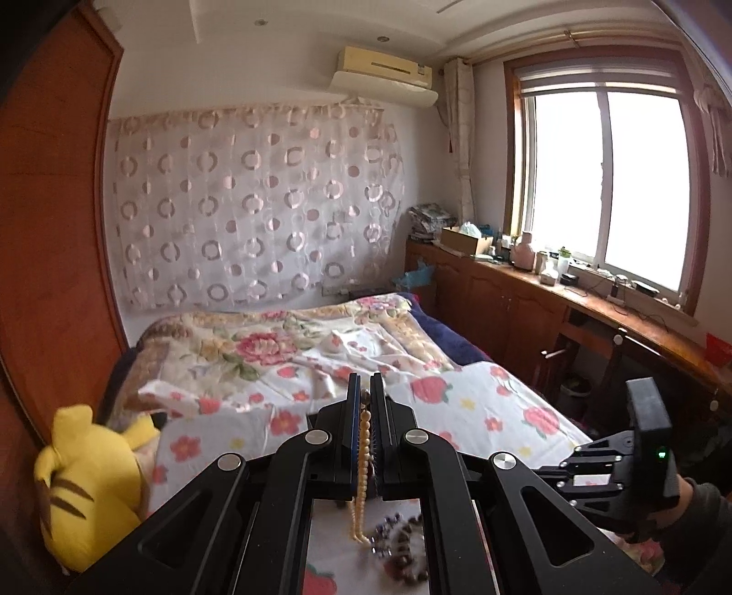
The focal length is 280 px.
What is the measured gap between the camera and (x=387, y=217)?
2228 millimetres

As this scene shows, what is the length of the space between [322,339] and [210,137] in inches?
64.58

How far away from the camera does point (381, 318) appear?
140.2cm

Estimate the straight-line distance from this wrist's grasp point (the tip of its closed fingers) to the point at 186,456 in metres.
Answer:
0.37

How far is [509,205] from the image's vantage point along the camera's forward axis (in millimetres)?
1814

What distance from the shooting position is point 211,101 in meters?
1.36

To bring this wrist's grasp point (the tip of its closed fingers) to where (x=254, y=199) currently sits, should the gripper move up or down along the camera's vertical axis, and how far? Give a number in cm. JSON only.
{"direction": "up", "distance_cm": 83.1}

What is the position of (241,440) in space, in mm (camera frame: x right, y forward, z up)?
(-189, 369, -196)

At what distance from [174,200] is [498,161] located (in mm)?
2420

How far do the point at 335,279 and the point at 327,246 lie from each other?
28.1 cm

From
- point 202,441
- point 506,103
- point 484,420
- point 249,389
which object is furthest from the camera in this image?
point 506,103

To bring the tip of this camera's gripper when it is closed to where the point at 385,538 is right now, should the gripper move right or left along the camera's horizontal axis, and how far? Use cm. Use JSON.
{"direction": "right", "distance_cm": 2.3}

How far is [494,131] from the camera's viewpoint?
1.72 metres

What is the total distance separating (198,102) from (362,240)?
68.47 inches

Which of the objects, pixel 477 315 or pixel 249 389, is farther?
pixel 477 315

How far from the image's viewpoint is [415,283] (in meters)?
2.02

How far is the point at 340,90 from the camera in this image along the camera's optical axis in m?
1.66

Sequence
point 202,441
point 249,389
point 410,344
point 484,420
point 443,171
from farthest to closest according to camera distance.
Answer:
1. point 443,171
2. point 410,344
3. point 249,389
4. point 484,420
5. point 202,441

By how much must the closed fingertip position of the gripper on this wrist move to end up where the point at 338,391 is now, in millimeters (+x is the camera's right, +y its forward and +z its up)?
(-87, 754, -223)

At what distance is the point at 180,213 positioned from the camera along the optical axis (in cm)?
158.2

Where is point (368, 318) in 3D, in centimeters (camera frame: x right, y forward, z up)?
(1.5, 141.8, -3.7)

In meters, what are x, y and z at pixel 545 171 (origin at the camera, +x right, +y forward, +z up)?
(1.320, 1.570, 1.028)

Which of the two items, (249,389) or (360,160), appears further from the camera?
(360,160)

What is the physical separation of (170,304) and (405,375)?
6.053ft

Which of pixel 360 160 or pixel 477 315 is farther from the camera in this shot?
pixel 360 160

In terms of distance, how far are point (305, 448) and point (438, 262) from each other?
6.954 ft

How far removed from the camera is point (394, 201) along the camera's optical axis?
2.20m
